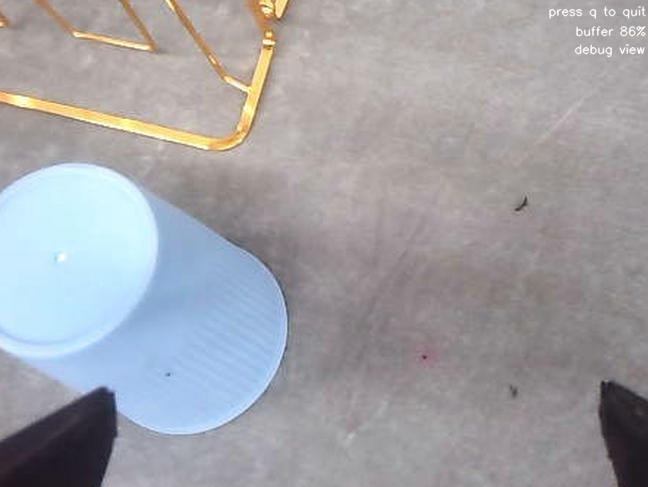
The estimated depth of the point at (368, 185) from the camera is 30.0cm.
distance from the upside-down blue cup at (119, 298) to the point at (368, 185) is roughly 14.6cm
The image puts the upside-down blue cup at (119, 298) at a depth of 18.1cm.
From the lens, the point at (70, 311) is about 18.1cm away.
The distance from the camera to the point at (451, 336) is 27.3cm.
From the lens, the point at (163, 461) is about 27.3cm away.
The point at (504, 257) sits 28.0cm from the camera.
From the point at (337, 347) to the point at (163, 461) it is 8.4cm.
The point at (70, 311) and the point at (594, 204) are 21.3cm apart.
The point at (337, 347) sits 27.8cm from the camera.
